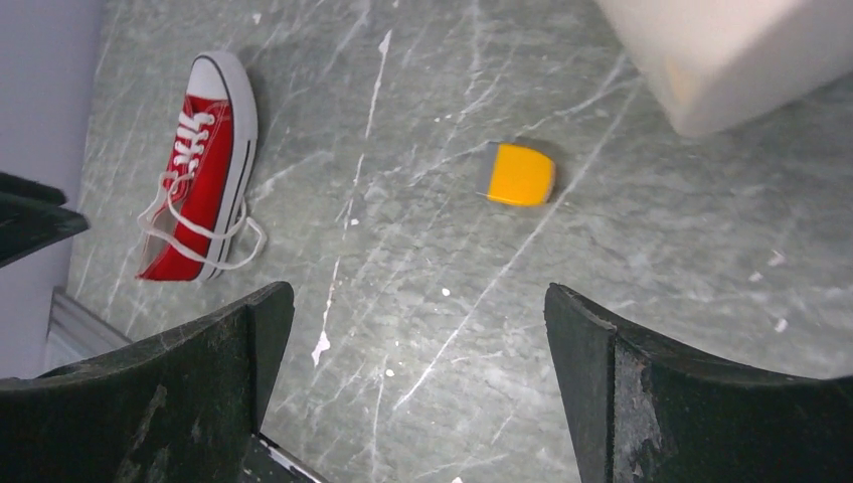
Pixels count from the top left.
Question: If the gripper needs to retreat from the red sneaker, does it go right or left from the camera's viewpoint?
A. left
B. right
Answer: B

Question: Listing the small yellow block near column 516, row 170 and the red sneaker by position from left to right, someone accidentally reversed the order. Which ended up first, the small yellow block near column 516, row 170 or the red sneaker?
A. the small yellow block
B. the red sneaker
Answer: A

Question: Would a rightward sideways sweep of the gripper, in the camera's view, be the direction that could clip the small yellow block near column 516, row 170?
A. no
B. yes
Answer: B

